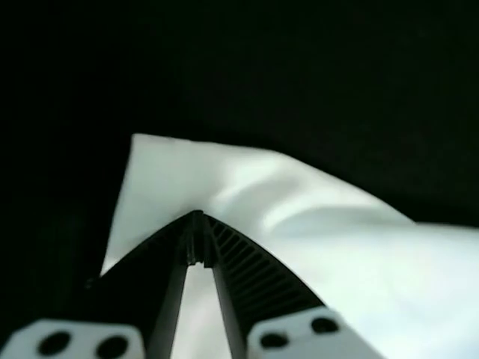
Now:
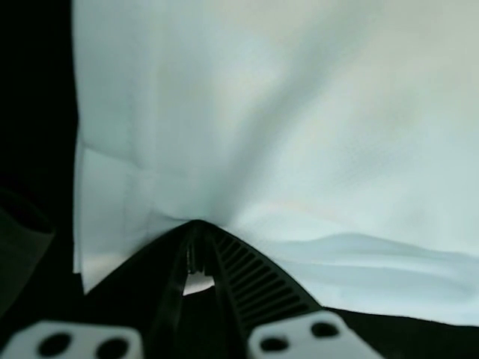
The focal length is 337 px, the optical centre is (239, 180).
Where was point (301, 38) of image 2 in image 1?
hidden
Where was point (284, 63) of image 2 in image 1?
hidden
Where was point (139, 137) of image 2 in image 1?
hidden
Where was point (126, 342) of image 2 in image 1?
on the gripper
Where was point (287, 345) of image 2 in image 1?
on the gripper
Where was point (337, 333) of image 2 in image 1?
on the gripper
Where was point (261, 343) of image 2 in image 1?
on the gripper
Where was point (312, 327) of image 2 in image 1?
on the gripper
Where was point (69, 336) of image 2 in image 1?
on the gripper
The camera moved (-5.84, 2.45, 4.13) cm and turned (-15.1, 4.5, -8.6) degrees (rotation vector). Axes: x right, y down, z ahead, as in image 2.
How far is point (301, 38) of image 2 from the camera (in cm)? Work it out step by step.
Match in image 1: hidden, so can't triangulate
Depth ≈ 12.6 cm
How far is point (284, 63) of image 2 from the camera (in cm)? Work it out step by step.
Match in image 1: hidden, so can't triangulate
Depth ≈ 12.9 cm
